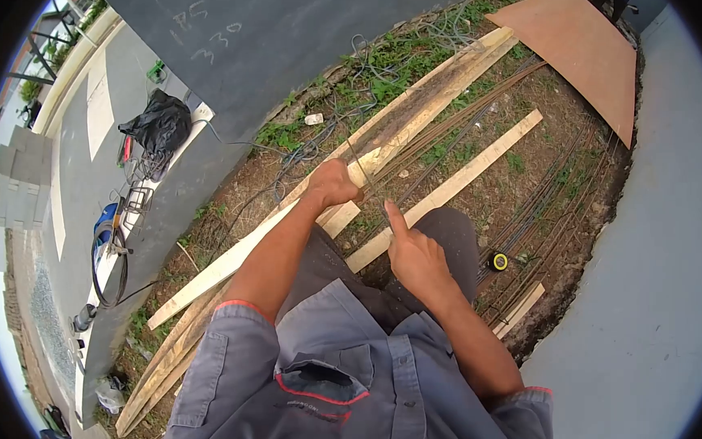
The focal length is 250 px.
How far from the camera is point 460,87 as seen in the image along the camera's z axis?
2.786ft

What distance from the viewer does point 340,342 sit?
17.32 inches

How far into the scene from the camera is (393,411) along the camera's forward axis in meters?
0.195

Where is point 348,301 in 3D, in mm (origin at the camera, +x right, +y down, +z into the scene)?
(-5, 168, 497)

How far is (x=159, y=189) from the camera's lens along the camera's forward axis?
1.933 ft

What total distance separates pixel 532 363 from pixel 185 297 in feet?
3.757

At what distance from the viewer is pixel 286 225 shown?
0.380m

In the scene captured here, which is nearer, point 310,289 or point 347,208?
point 310,289

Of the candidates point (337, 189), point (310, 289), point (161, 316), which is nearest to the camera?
point (337, 189)

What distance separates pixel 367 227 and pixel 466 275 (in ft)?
1.240

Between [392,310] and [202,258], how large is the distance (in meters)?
0.782

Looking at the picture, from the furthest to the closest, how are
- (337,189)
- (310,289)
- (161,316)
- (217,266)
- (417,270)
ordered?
(161,316) > (217,266) > (310,289) > (337,189) > (417,270)

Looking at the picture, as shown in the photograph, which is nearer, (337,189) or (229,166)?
(337,189)

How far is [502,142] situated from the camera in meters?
0.816

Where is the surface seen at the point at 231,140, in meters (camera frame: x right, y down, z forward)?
(-0.388, -0.258, 0.718)

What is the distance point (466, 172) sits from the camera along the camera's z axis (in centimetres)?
80.4

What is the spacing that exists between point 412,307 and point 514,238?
60.1 centimetres

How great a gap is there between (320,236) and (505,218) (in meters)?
0.694

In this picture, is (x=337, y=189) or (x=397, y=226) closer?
(x=397, y=226)

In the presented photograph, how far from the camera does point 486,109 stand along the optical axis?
865 mm

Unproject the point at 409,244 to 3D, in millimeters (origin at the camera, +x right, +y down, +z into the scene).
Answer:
(86, 37, 363)

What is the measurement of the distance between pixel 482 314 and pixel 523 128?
2.553ft

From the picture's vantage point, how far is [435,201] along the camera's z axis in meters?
0.794
